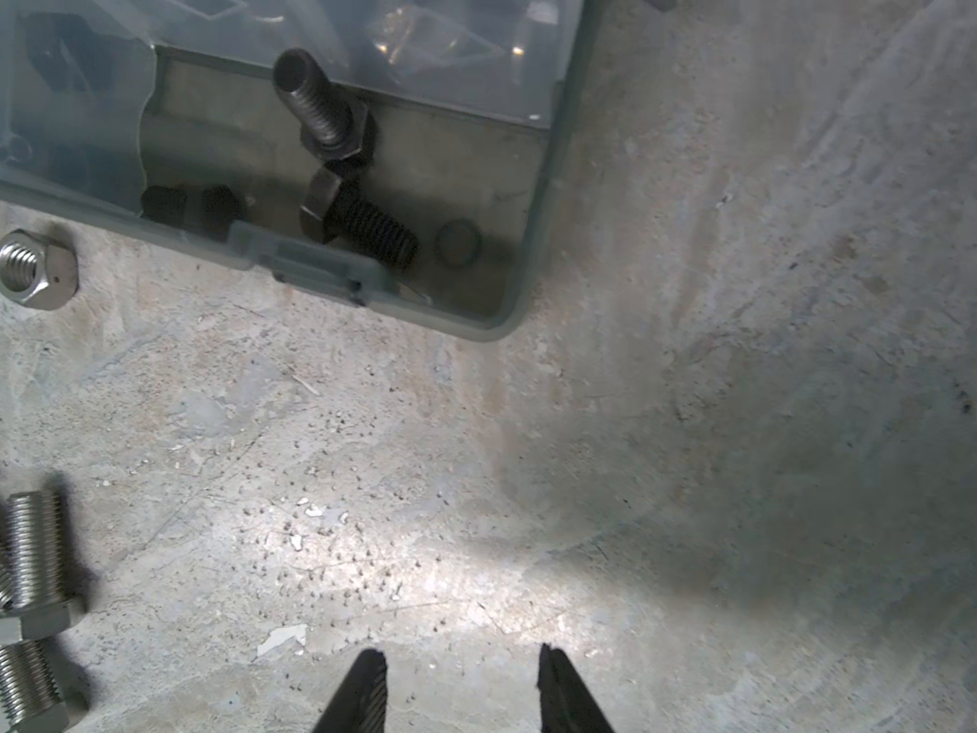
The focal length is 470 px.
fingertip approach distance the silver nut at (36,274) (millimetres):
113
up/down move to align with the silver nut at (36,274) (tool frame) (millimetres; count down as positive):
-52
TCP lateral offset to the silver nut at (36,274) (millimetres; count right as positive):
-152
